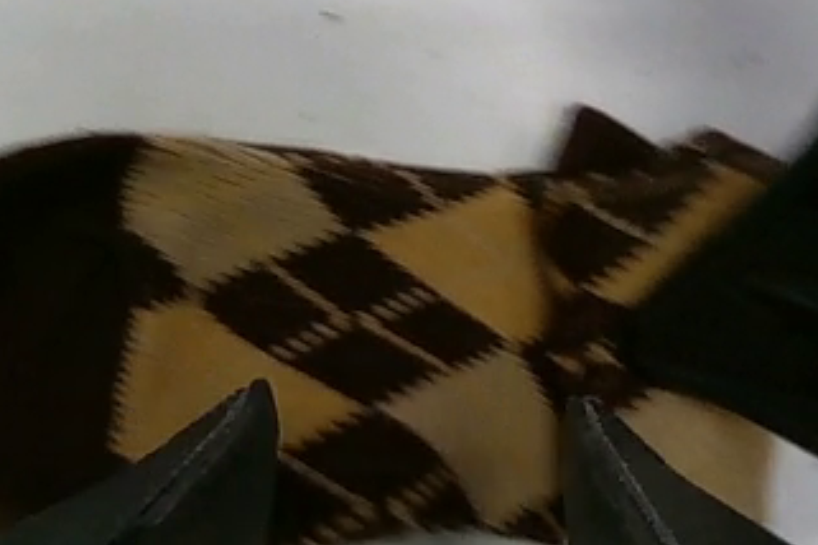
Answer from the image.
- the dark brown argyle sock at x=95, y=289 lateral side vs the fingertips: left
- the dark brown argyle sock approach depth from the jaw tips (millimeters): 31
